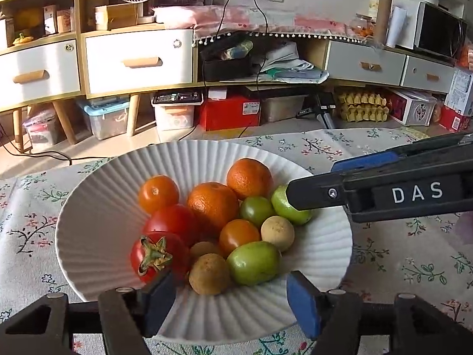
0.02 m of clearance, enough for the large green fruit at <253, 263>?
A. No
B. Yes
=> A
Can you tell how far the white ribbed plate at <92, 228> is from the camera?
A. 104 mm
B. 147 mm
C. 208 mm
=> C
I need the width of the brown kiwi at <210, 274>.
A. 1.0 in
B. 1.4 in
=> A
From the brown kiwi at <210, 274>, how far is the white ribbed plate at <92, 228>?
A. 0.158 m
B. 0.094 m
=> B
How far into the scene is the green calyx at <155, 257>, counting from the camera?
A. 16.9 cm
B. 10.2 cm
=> A
